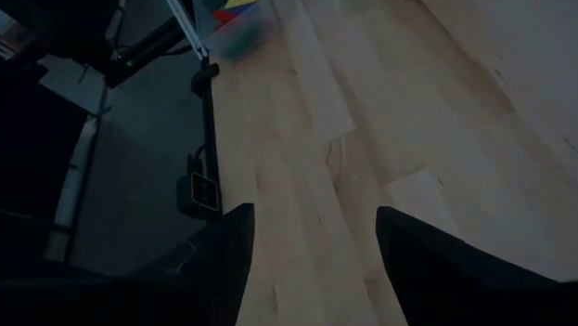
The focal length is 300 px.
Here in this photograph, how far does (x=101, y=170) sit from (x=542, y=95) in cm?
257.6

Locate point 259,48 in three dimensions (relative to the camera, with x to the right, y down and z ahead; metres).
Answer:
(-0.050, -0.191, 0.505)

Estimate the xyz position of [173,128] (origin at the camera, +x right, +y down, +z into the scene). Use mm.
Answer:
(-773, -231, 2027)

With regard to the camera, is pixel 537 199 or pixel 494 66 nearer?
pixel 537 199

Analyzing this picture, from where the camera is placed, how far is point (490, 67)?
30.4 centimetres

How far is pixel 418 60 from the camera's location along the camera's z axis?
0.348m

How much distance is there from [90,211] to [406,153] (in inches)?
92.23

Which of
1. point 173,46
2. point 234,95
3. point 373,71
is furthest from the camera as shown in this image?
point 173,46

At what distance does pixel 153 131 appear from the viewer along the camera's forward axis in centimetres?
213.0

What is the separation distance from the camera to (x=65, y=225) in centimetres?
211.8

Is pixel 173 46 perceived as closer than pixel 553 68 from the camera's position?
No

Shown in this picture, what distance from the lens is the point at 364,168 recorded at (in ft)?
1.057

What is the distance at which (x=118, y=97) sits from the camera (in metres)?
2.670

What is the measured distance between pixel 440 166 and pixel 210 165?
0.982 feet

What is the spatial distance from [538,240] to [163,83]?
254.9 centimetres

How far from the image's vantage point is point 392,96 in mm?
344

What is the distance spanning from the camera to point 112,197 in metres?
2.023

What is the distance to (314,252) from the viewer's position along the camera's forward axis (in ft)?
1.009

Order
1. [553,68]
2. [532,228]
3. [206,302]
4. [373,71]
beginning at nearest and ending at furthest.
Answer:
[206,302] → [532,228] → [553,68] → [373,71]

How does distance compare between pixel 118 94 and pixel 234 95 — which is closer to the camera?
pixel 234 95

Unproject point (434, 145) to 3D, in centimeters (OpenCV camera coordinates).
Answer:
(14.4, -1.7, 29.6)

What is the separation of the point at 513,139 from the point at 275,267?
0.258 metres

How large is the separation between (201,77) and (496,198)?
0.475 meters
